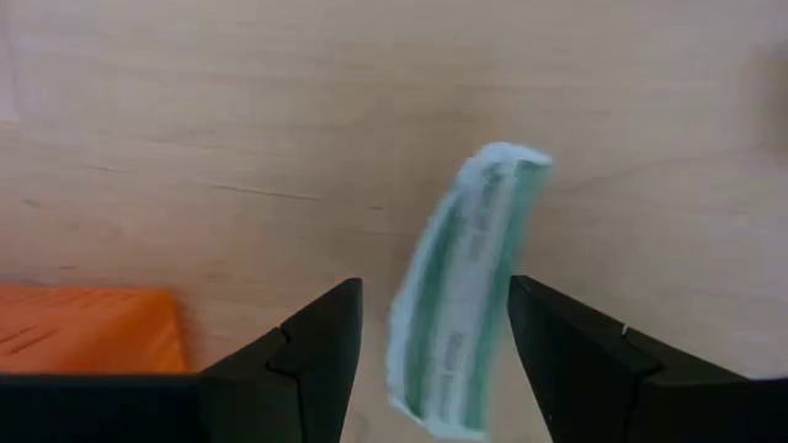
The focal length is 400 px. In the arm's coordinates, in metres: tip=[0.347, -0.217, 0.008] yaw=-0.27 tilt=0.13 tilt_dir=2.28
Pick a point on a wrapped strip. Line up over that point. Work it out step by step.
Wrapped strip: at (462, 283)
Spot straight below the gripper: (434, 280)
Offset right in the image ≈ 0.007 m
Offset up in the image ≈ 0.000 m
Image right, in the arm's axes = (cos(yaw), sin(yaw)) = (cos(-0.27), sin(-0.27)) = (0.964, -0.267)
Image up, in the arm's axes = (-sin(yaw), cos(yaw)) = (0.267, 0.964)
Move = offset right * image right + offset up * image up = 0.007 * (0.964, -0.267) + 0.000 * (0.267, 0.964) = (0.007, -0.002) m
New position = tip + move = (0.347, -0.217) + (0.007, -0.002) = (0.354, -0.219) m
Distance to move = sqrt(0.007^2 + (-0.002)^2) = 0.007 m
Lined up already (within 0.02 m)? 0.007 < 0.02, so yes
